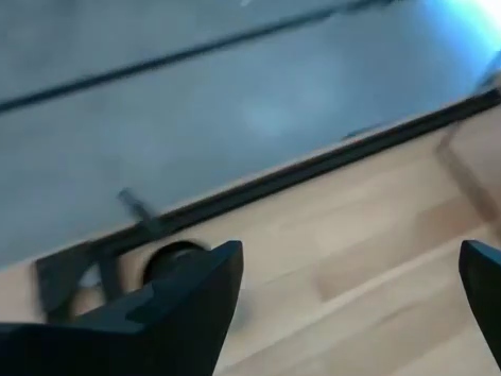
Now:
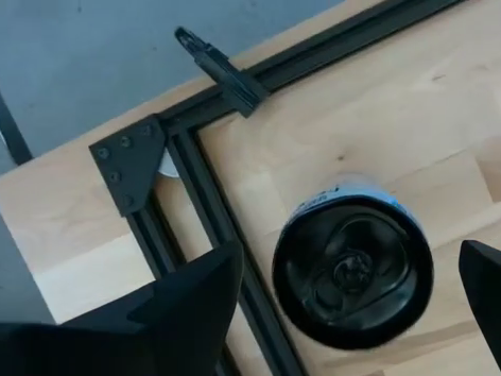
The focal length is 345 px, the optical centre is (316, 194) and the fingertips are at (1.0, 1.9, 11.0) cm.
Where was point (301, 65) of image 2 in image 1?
[196, 215]
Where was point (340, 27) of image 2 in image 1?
[224, 193]
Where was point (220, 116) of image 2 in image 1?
[136, 245]
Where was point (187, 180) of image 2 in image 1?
[101, 288]
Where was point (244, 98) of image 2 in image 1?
[154, 231]
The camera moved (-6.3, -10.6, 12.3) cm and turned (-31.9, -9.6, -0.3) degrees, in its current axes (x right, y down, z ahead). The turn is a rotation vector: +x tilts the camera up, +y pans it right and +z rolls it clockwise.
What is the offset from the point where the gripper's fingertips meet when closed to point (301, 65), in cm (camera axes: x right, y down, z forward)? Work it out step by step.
In image 1: (196, 215)
Lens distortion: small
With the camera's turn undone = (196, 215) rotated by (31.9, 9.6, 0.3) degrees = (248, 10)
Shift in y = 10 − 65 = -55 px
Pixels from centre = 10 − 194 = -184 px
Depth = (focal length × move down − pixels from centre × move ahead) / shift = (345 × (-10.6) − (-184) × 12.3) / (-55) = (-3657 − (-2263.2)) / (-55) = -1393.8 / (-55) = 25.3 cm
Right of the camera = (x − centre x) × depth / focal length = (301 − 316) × 25.3 / 345 = -1.1 cm
Down from the camera = (y − centre y) × depth / focal length = (65 − 194) × 25.3 / 345 = -9.5 cm
Offset = (right, down, depth) − fingertips = (-1.1, -9.5, 25.3) − (1.0, 1.9, 11.0) = (-2.1, -11.4, 14.3) cm
Would the fingertips close on that exact spot? no
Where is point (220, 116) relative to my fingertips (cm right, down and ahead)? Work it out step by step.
In image 1: (136, 245)
Lens distortion: small
With the camera's turn undone = (136, 245) rotated by (31.9, 9.6, 0.3) degrees = (195, 46)
Shift in y = 46 − 116 = -70 px
Pixels from centre = 46 − 194 = -148 px
Depth = (focal length × move down − pixels from centre × move ahead) / shift = (345 × (-10.6) − (-148) × 12.3) / (-70) = (-3657 − (-1820.4)) / (-70) = -1836.6 / (-70) = 26.2 cm
Right of the camera = (x − centre x) × depth / focal length = (220 − 316) × 26.2 / 345 = -7.3 cm
Down from the camera = (y − centre y) × depth / focal length = (116 − 194) × 26.2 / 345 = -5.9 cm
Offset = (right, down, depth) − fingertips = (-7.3, -5.9, 26.2) − (1.0, 1.9, 11.0) = (-8.3, -7.8, 15.2) cm
Would the fingertips close on that exact spot? no
